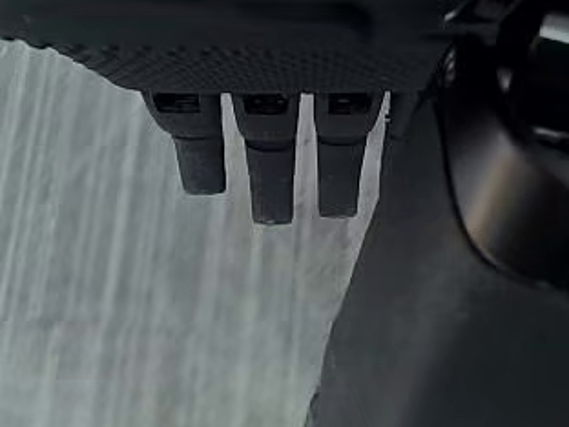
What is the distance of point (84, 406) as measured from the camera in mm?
542

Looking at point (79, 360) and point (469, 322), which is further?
point (79, 360)

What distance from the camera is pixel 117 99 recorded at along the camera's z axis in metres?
0.572

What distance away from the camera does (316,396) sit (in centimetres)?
10.5

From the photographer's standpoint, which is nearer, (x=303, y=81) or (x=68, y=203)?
(x=303, y=81)

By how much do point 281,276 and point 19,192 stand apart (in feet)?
0.904

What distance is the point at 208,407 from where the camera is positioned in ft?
1.755

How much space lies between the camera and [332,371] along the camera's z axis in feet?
0.319

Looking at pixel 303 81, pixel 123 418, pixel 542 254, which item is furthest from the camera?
pixel 123 418

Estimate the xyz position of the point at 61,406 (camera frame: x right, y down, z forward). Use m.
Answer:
(-0.211, 0.183, 0.544)

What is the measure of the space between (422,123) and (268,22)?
23 mm

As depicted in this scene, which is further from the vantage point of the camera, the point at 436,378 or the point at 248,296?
the point at 248,296

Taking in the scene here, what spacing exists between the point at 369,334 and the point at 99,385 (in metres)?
0.516

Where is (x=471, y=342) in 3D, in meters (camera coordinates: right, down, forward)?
(0.023, 0.016, 0.067)

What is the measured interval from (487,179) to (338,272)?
19.01 inches

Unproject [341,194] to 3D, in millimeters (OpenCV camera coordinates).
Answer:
(17, -6, 162)

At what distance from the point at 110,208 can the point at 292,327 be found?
215 mm

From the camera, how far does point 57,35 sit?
0.069 meters

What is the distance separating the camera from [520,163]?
5.6cm

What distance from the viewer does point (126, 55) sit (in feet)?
0.246

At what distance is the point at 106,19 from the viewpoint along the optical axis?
0.216 feet

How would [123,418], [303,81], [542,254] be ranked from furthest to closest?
[123,418]
[303,81]
[542,254]

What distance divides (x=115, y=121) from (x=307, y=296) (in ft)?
0.864
